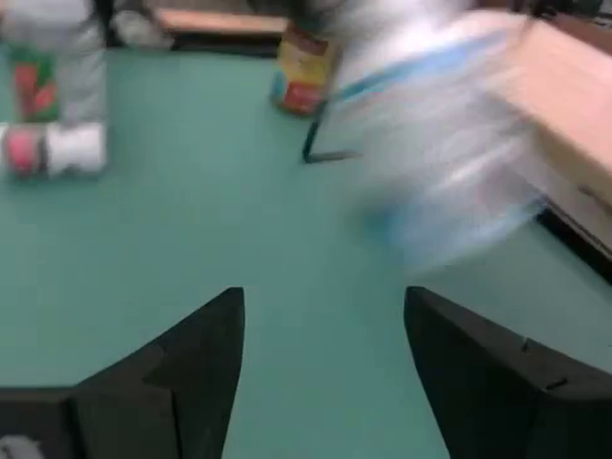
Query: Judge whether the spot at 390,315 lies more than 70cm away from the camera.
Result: no
